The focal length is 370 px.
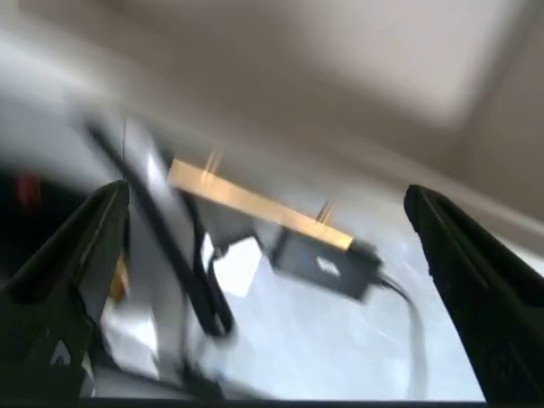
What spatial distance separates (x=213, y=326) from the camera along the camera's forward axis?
0.54 m

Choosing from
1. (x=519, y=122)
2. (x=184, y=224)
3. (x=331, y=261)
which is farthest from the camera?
(x=331, y=261)

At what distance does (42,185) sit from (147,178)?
0.422 ft

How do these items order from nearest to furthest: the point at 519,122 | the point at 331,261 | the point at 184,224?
1. the point at 519,122
2. the point at 184,224
3. the point at 331,261

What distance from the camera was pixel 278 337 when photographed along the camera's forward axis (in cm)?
79.0

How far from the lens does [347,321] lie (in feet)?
2.59

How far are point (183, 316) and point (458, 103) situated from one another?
433 millimetres

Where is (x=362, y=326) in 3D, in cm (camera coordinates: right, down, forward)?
(18.8, 26.0, 80.4)

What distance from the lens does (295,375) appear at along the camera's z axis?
825 mm

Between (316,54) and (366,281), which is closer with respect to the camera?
(316,54)

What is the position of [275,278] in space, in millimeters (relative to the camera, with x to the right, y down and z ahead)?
(6, 147, 741)

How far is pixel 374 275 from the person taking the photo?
0.76m

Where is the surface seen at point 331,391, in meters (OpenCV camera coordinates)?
(0.131, 0.421, 0.847)

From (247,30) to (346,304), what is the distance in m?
0.60

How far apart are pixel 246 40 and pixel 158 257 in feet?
1.00

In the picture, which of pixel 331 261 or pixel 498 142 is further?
pixel 331 261

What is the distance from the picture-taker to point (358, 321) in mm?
796

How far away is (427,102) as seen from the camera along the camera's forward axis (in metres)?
0.36

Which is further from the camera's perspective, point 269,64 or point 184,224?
point 184,224

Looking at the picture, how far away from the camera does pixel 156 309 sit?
0.52 m

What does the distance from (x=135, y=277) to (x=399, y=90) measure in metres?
0.39

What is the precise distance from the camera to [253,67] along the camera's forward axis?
335mm

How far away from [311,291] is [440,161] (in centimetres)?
44.7
